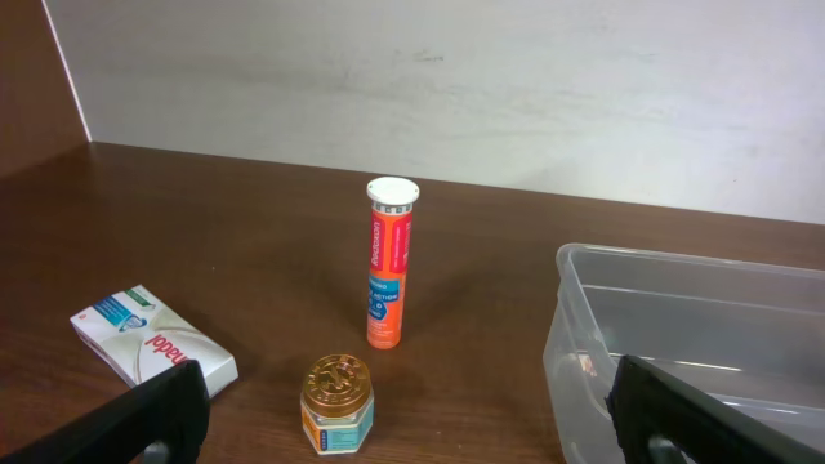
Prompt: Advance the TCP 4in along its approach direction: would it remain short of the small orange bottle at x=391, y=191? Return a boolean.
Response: True

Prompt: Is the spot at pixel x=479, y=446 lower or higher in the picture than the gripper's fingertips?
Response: Lower

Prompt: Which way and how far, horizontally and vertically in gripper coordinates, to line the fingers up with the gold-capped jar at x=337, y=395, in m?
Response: Left by 0.043m and down by 0.114m

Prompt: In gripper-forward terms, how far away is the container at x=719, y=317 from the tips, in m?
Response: 0.187m

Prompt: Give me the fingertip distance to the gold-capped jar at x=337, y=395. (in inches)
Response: 6.2in

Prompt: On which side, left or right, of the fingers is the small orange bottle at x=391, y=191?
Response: Left

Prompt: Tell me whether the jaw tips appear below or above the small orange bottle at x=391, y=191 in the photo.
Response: Below

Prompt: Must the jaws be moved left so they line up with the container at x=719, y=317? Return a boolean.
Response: False

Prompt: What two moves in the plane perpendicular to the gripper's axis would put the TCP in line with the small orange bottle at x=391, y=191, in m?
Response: Left by 0.015m and down by 0.025m

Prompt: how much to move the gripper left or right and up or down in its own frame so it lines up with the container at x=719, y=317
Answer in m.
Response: Right by 0.235m and down by 0.127m

